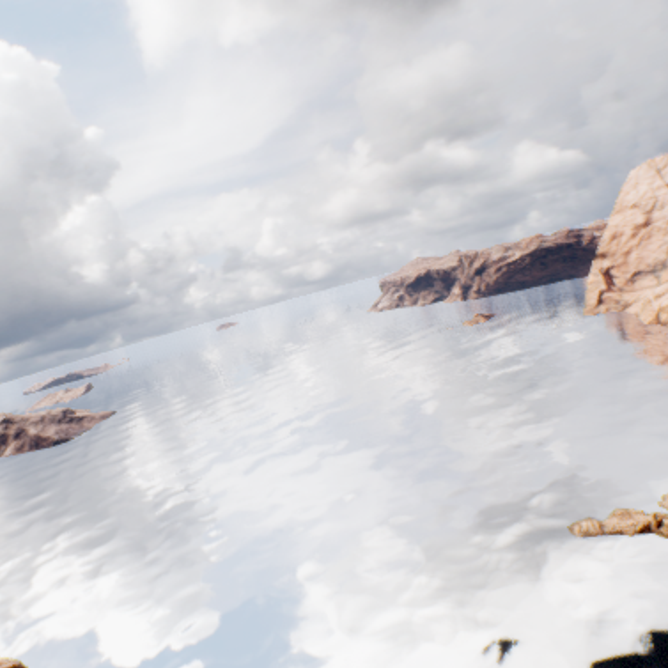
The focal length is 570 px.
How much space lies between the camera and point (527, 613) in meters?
40.3

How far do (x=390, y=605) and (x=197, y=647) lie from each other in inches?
600

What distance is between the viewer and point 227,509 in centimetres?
6856

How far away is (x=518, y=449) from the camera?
222 ft

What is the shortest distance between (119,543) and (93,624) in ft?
56.6

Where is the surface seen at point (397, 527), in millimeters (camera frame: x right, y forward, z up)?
(5455, 55497, -18437)

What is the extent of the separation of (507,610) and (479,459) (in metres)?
26.8

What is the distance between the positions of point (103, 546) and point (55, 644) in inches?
744

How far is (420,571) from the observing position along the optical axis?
47492mm

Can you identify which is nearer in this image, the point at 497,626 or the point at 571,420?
the point at 497,626

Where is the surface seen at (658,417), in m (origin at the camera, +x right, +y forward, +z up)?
(33.94, 67.91, -9.13)

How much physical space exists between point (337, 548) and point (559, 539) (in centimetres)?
1850

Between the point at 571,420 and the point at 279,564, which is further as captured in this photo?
the point at 571,420

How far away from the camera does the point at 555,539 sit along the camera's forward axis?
159ft

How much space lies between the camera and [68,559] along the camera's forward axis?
64.2 m

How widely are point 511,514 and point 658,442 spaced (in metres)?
18.8

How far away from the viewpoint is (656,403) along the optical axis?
72063mm

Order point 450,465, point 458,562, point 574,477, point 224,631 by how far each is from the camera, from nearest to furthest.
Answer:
point 224,631 < point 458,562 < point 574,477 < point 450,465

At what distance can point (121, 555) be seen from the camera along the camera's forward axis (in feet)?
204

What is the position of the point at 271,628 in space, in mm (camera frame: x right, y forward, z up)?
(-5145, 43683, -22867)

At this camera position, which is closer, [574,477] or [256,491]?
[574,477]

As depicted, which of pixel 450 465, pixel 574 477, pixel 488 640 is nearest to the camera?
pixel 488 640

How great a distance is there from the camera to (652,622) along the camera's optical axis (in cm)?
3758
